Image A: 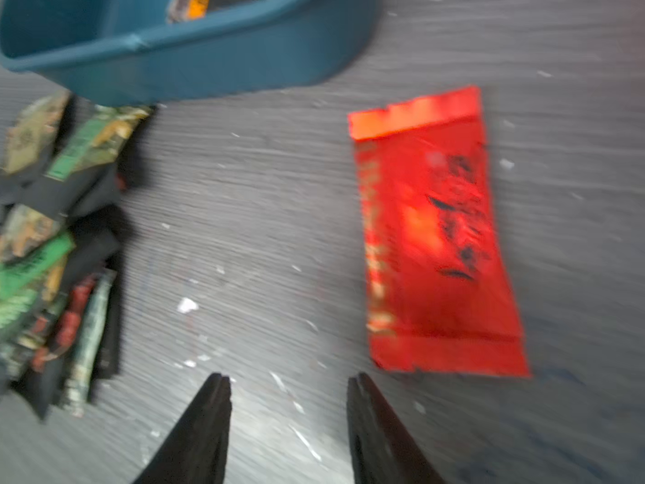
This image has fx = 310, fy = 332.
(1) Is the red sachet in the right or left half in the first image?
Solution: right
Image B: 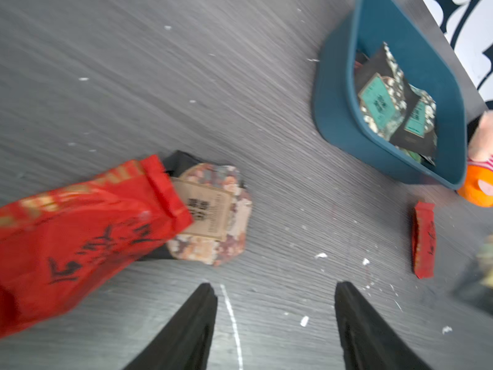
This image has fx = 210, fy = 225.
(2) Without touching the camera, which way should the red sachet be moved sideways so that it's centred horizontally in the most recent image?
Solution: right
